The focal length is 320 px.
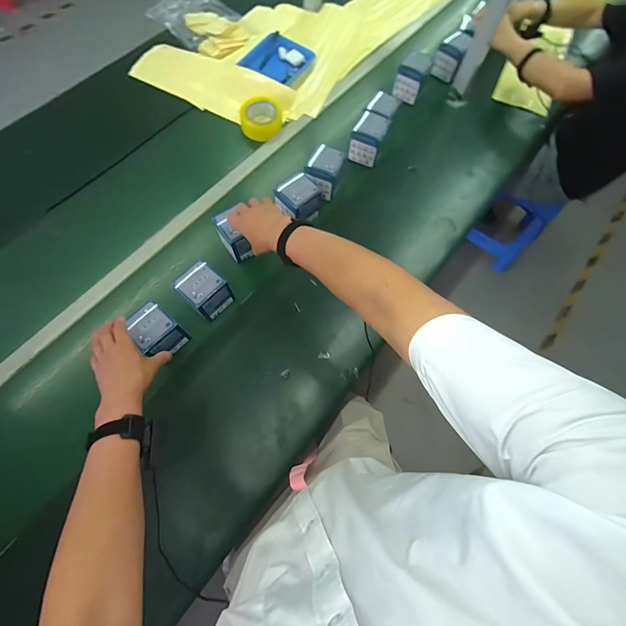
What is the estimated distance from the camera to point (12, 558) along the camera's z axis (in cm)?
74.9

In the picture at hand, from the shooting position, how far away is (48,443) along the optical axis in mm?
897

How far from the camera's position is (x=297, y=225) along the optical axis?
0.49 meters

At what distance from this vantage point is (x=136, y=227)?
1.04 m

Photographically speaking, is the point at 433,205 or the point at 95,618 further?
the point at 433,205

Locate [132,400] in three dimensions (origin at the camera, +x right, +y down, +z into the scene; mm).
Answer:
(-257, 124, 456)

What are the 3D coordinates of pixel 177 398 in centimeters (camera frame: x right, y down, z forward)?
(-28.5, 18.0, 67.5)

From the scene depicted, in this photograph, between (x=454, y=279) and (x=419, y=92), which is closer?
(x=419, y=92)

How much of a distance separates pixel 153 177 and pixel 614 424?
1.20 meters

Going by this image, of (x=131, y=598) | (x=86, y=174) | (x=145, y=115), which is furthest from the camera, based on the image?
(x=145, y=115)

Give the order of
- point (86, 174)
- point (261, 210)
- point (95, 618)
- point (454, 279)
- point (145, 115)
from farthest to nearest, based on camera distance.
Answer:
point (454, 279) → point (145, 115) → point (86, 174) → point (261, 210) → point (95, 618)

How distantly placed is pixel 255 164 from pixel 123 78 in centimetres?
51.4

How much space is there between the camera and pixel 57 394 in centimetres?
91.7

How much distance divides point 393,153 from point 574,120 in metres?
0.96

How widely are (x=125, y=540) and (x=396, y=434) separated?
20.41 inches

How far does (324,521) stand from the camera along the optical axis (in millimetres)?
354

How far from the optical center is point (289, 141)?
982mm

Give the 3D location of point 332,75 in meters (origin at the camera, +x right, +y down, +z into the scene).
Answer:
(0.065, -0.787, 1.061)

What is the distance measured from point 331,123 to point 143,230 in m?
0.70

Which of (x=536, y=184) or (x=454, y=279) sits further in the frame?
(x=454, y=279)

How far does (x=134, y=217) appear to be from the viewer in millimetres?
1036

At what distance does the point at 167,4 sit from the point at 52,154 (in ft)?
2.62

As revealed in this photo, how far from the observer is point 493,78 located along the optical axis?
1.03 m
